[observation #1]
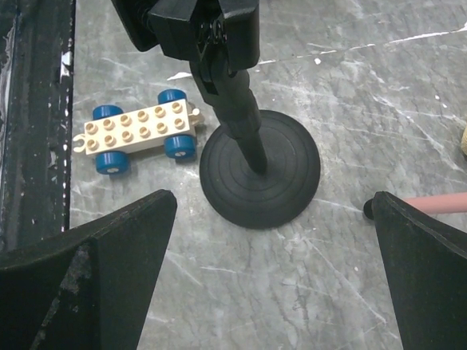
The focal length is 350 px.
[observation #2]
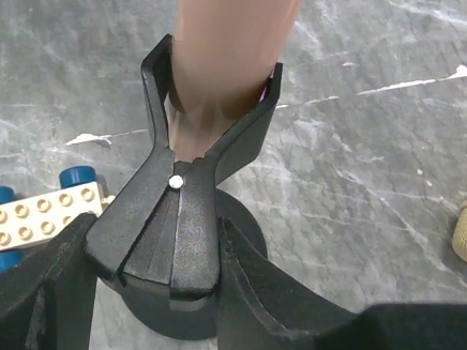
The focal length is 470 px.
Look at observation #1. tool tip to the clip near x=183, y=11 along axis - 0.02 m
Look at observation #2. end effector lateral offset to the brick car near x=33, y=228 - Left by 0.09 m
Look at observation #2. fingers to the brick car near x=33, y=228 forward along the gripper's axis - 0.10 m
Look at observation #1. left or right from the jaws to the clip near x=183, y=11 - Left
